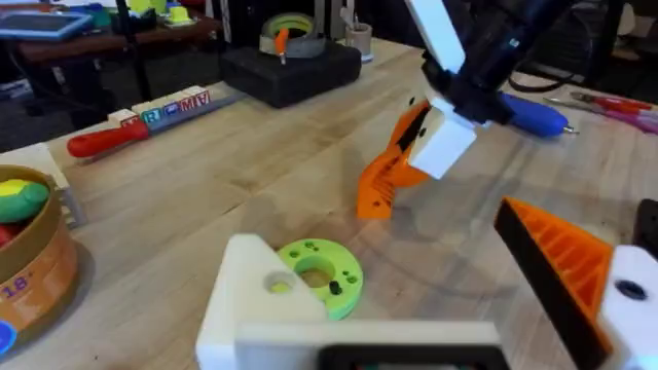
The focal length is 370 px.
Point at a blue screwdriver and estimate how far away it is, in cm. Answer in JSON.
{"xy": [538, 118], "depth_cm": 59.3}
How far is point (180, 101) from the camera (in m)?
0.61
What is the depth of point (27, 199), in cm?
28.8
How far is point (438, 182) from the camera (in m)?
0.50
